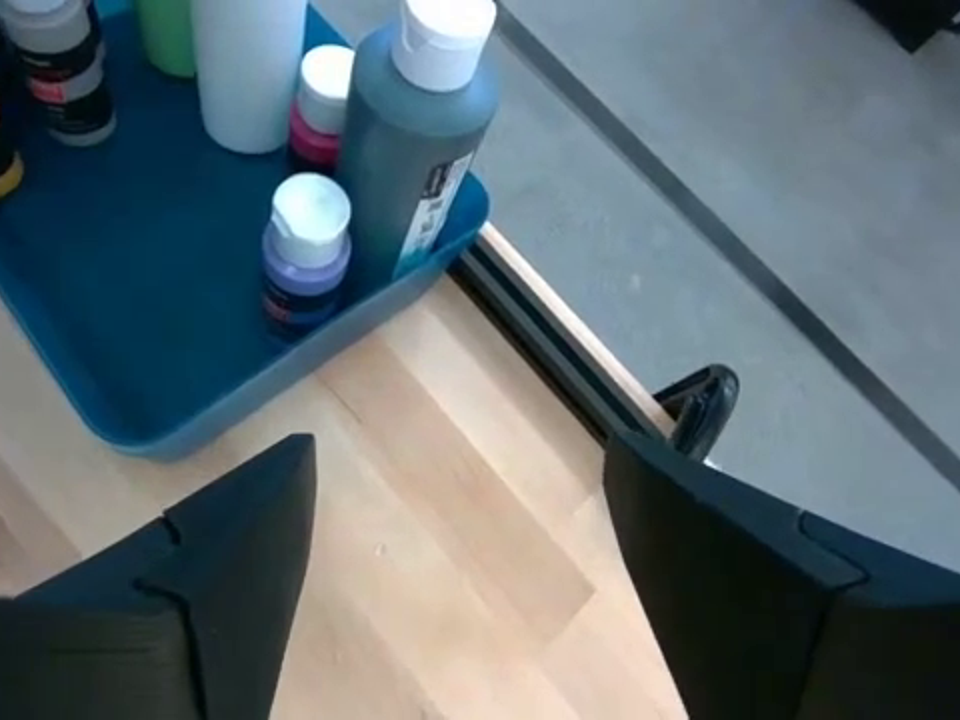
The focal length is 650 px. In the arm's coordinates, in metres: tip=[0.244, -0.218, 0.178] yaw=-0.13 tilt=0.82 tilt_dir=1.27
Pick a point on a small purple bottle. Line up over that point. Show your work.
Small purple bottle: pixel (307, 253)
Spot straight below the gripper: (361, 584)
Error right in the image ~ -0.033 m
Error up in the image ~ 0.102 m
Image right, in the arm's axes = (cos(yaw), sin(yaw)) = (cos(-0.13), sin(-0.13)) = (0.992, -0.130)
Image up, in the arm's axes = (-sin(yaw), cos(yaw)) = (0.130, 0.992)
Move = error right * image right + error up * image up = -0.033 * (0.992, -0.130) + 0.102 * (0.130, 0.992) = (-0.019, 0.105) m
New position = tip + move = (0.244, -0.218) + (-0.019, 0.105) = (0.225, -0.113) m
Length of the move = sqrt((-0.019)**2 + 0.105**2) = 0.107 m
Already lined up (within 0.02 m)? 0.107 >= 0.02, so no
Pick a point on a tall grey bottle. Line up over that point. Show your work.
Tall grey bottle: pixel (419, 131)
Spot straight below the gripper: (361, 584)
Error right in the image ~ -0.002 m
Error up in the image ~ 0.121 m
Image right, in the arm's axes = (cos(yaw), sin(yaw)) = (cos(-0.13), sin(-0.13)) = (0.992, -0.130)
Image up, in the arm's axes = (-sin(yaw), cos(yaw)) = (0.130, 0.992)
Move = error right * image right + error up * image up = -0.002 * (0.992, -0.130) + 0.121 * (0.130, 0.992) = (0.014, 0.120) m
New position = tip + move = (0.244, -0.218) + (0.014, 0.120) = (0.258, -0.098) m
Length of the move = sqrt(0.014**2 + 0.120**2) = 0.121 m
Already lined up (within 0.02 m)? 0.121 >= 0.02, so no
